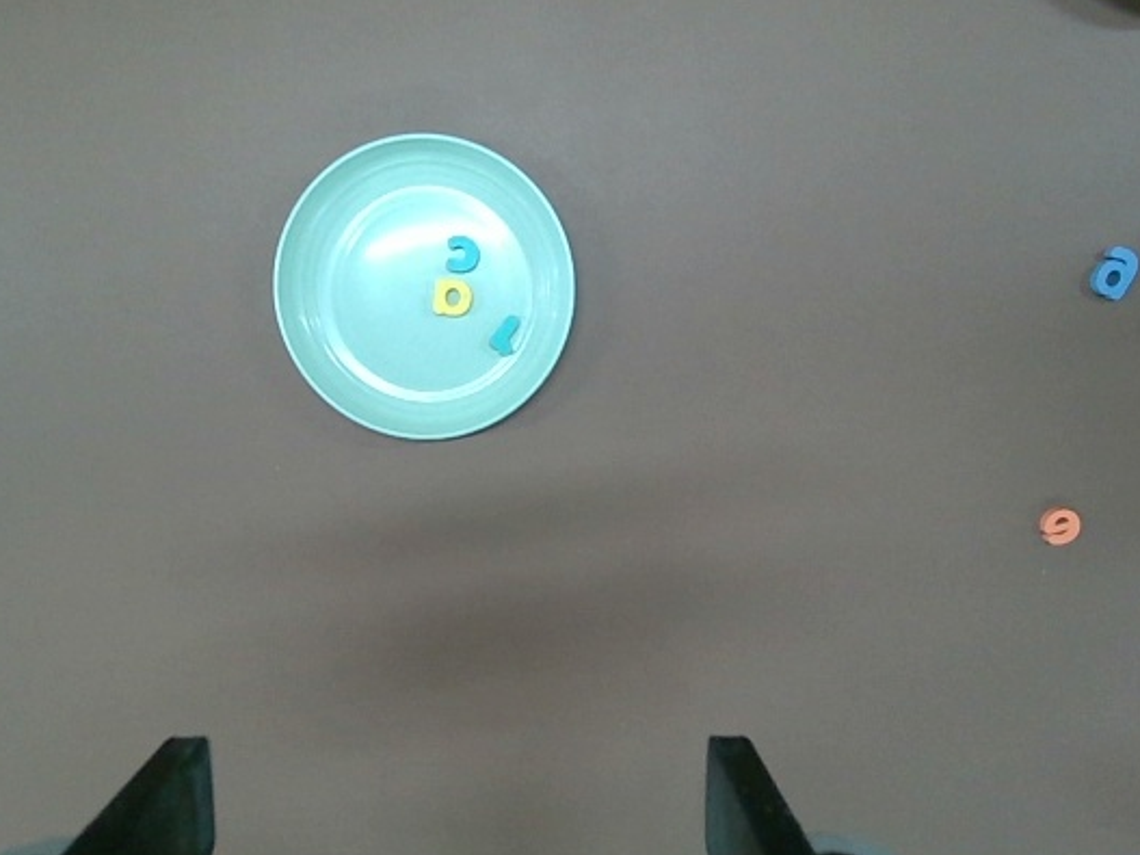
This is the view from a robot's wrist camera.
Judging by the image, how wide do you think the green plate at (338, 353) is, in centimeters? 19.8 cm wide.
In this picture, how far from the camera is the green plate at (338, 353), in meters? 0.568 m.
